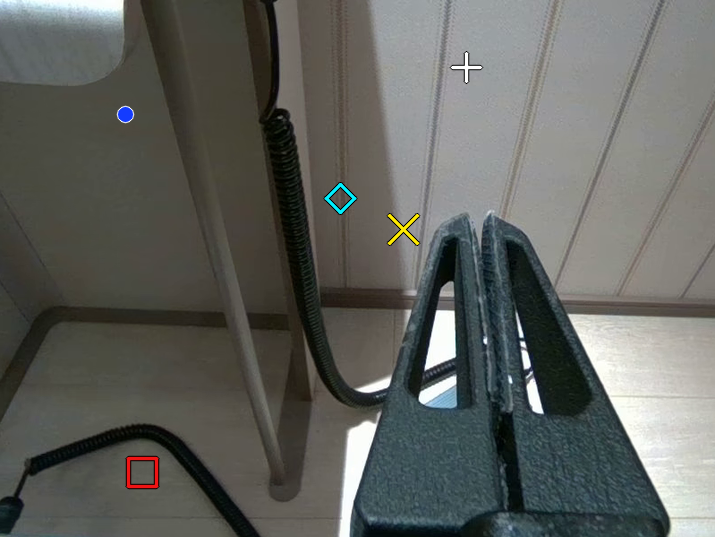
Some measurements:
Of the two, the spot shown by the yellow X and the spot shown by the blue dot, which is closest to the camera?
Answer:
spot shown by the blue dot
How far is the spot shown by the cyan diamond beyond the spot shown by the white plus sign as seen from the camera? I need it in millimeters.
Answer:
195
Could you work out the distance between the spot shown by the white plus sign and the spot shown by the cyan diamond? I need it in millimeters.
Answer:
289
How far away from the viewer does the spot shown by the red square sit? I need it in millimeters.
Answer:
906
